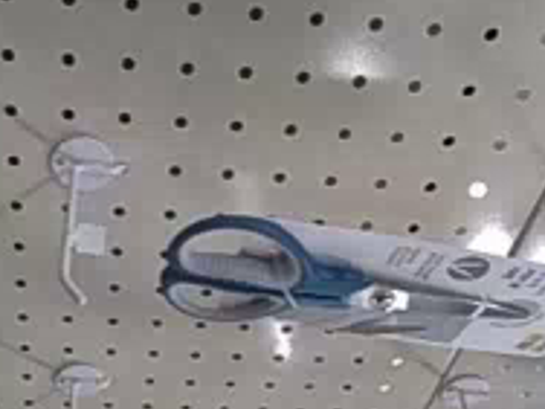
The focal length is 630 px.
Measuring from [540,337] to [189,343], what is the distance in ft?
0.674

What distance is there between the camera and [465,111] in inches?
13.87

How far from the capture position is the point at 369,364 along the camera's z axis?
0.459m

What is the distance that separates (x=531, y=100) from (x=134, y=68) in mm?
205

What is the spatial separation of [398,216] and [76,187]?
0.187 m

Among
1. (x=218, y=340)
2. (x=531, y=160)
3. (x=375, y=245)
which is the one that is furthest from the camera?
(x=218, y=340)

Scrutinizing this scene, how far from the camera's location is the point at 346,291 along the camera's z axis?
0.290 m

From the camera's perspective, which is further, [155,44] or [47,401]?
[47,401]

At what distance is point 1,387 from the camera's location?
414mm

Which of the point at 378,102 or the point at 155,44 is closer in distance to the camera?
the point at 155,44

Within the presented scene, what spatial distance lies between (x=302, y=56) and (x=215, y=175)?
0.077 m

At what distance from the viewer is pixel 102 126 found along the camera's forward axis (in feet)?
1.043

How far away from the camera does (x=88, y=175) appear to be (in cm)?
32.9

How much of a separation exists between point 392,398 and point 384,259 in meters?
0.239

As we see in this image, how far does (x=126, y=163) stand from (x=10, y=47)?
0.275 feet

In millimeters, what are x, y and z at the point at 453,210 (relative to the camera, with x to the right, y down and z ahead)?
(102, 4, 389)

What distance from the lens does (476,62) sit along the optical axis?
1.108ft

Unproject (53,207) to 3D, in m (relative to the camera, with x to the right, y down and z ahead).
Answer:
(-0.123, 0.001, 0.340)

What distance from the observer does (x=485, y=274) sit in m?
0.292

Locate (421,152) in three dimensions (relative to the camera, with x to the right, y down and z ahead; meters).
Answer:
(0.078, -0.028, 0.363)

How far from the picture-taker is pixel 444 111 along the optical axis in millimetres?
350

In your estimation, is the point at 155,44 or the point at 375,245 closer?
the point at 375,245

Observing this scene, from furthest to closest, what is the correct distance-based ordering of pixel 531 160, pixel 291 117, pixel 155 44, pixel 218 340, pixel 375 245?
pixel 218 340 > pixel 531 160 > pixel 291 117 > pixel 155 44 > pixel 375 245
